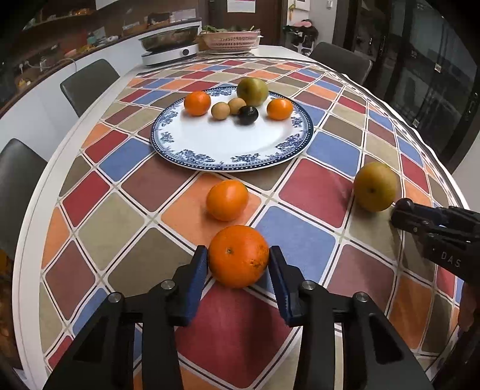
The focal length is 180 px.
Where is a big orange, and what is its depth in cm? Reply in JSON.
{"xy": [197, 102], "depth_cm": 22.6}
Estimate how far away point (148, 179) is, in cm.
18.3
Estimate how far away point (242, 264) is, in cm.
10.5
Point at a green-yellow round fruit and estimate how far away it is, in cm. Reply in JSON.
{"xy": [375, 183], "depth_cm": 12.9}
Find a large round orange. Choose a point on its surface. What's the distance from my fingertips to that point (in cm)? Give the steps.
Where the fingertips would meet: pixel (237, 252), depth ≈ 13.1 cm
Large round orange: pixel (239, 249), depth ≈ 10.8 cm
Ahead = object depth − fingertip depth = 10.8 − 13.1 = -2.3 cm
Right of the fingertips ≈ 0.1 cm
Down from the fingertips ≈ -0.7 cm
Distance = √(ahead² + right² + down²) = √((-2.3)² + 0.1² + (-0.7)²) = 2.4 cm
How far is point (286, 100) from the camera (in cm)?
22.5
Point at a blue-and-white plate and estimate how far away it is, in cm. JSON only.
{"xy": [204, 142], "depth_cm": 20.8}
